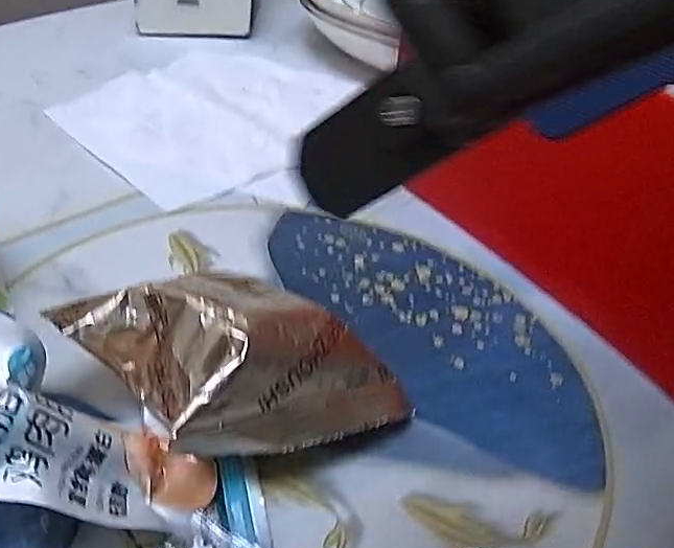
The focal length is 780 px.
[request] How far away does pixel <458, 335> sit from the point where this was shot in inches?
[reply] Approx. 12.4 inches.
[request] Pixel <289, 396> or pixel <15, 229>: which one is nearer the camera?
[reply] Pixel <289, 396>.
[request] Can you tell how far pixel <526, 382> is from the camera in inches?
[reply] Approx. 11.7 inches.
